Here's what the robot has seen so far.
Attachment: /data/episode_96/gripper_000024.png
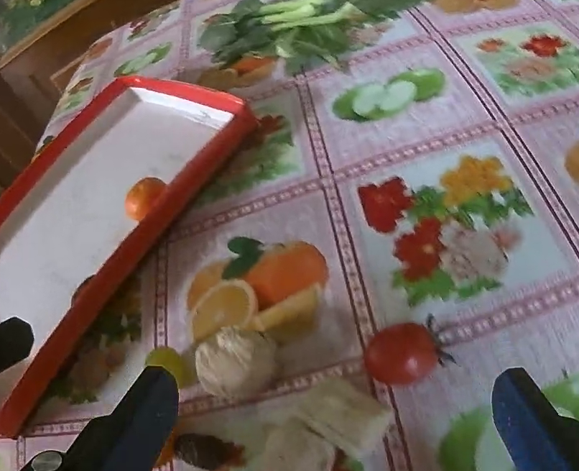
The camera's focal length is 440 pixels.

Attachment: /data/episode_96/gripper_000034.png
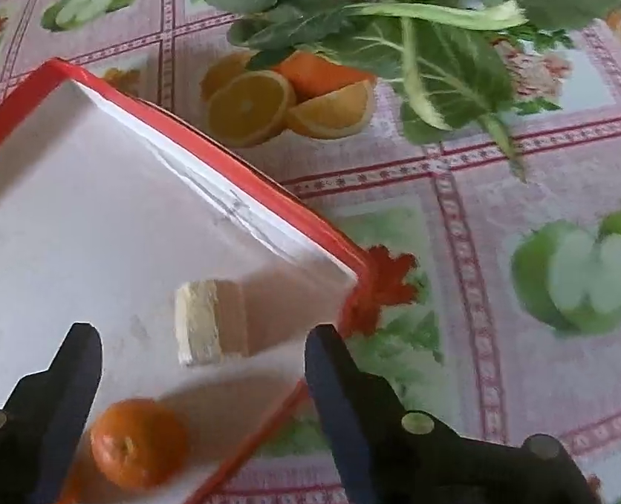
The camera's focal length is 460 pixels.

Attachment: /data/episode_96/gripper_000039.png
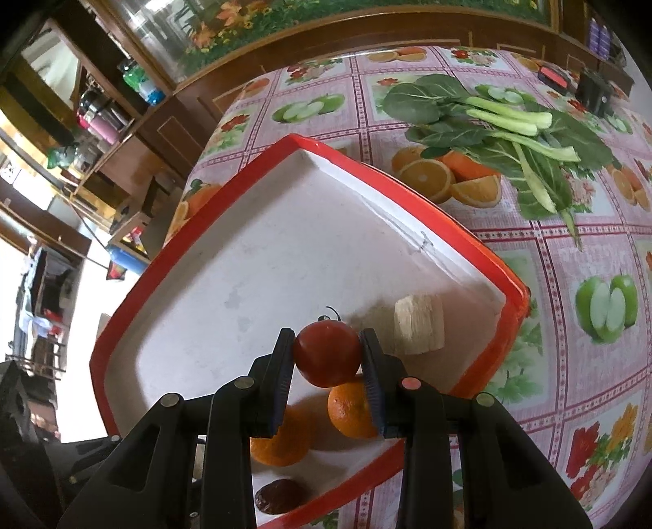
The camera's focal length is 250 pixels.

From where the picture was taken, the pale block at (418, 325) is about 10.4 cm away.
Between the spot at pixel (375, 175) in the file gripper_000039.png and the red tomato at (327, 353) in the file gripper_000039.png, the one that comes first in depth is the red tomato at (327, 353) in the file gripper_000039.png.
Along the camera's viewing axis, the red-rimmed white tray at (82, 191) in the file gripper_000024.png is 36.2 cm out.
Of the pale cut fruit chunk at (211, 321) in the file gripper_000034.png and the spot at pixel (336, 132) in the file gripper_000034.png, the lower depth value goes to the pale cut fruit chunk at (211, 321) in the file gripper_000034.png.
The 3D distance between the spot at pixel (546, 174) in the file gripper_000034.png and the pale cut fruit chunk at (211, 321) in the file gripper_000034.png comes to 14.9 cm.
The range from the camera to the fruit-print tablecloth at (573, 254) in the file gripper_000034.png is 16.4 cm.
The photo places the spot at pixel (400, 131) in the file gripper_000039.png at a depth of 18.9 cm.
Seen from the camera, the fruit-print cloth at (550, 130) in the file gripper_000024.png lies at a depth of 24.0 cm.
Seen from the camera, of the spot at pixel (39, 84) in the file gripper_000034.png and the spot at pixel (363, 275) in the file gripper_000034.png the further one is the spot at pixel (39, 84) in the file gripper_000034.png.
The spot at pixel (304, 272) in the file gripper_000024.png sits 24.5 cm from the camera.
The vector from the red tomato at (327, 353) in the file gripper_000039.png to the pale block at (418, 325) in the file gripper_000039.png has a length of 4.2 cm.
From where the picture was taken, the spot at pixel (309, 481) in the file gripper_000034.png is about 14.8 cm away.
